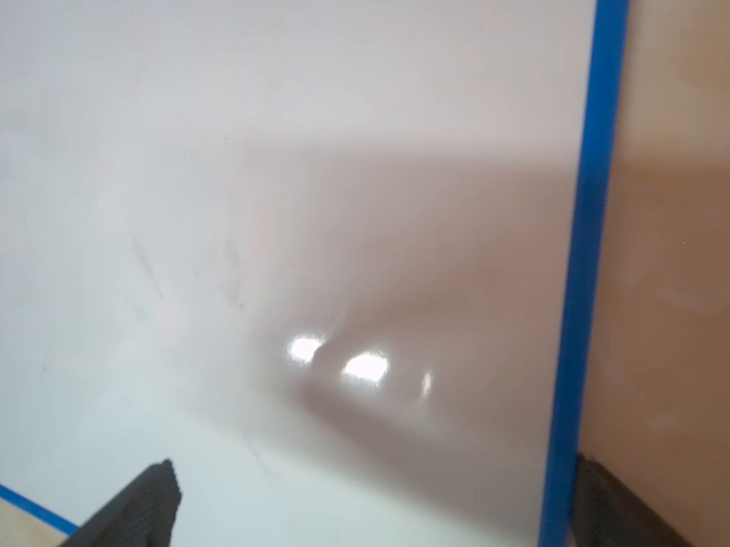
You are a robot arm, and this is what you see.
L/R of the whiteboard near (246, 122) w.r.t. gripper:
Left.
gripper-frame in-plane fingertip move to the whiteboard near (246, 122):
Left 1 inch; up 3 inches.
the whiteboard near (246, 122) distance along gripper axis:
2 inches.
